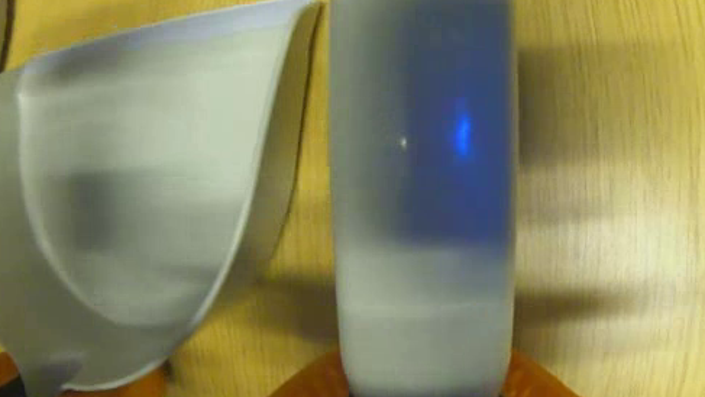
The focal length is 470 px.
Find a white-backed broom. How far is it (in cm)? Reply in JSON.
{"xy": [421, 141], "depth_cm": 8.2}
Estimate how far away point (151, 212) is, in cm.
20.8
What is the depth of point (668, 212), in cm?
16.7
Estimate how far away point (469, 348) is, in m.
0.087
